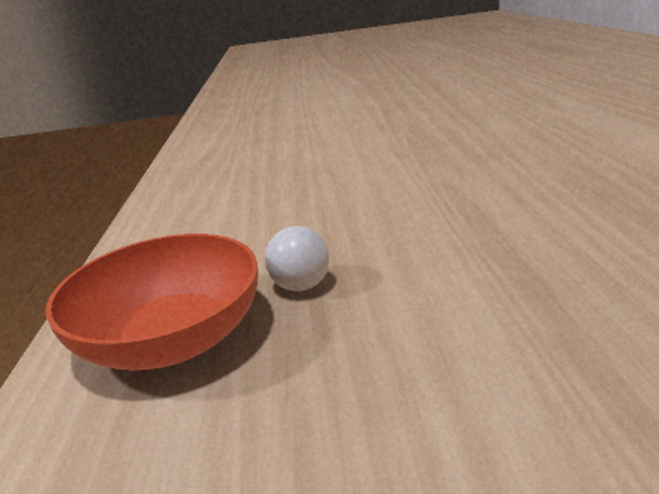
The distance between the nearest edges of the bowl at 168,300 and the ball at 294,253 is 0.4 in.
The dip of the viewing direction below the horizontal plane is 27°.
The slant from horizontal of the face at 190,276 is 45°.
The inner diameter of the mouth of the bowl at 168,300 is 4.3 in.
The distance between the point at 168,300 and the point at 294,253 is 3.4 in.
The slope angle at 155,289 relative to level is 38°.
